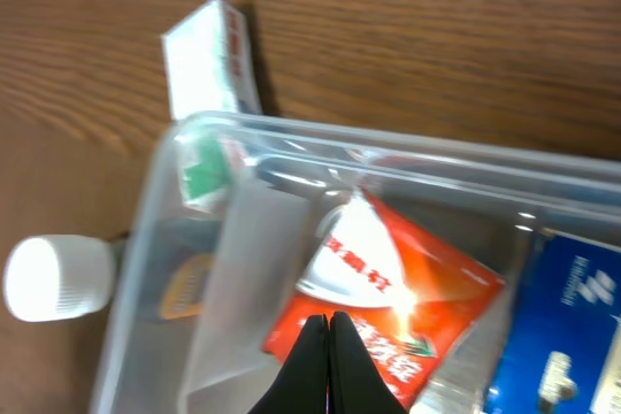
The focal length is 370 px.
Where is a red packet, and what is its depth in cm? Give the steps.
Location: (389, 275)
Opposite edges: (308, 266), (446, 353)
Span in the image = √((446 - 308)² + (353 - 266)²) = 163 px
True span ≈ 6.4 cm
Depth = focal length × true span / span in the image = 370 × 6.4 / 163 = 14.5 cm
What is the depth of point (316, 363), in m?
0.07
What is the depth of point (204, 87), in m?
0.21
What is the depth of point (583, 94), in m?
0.16
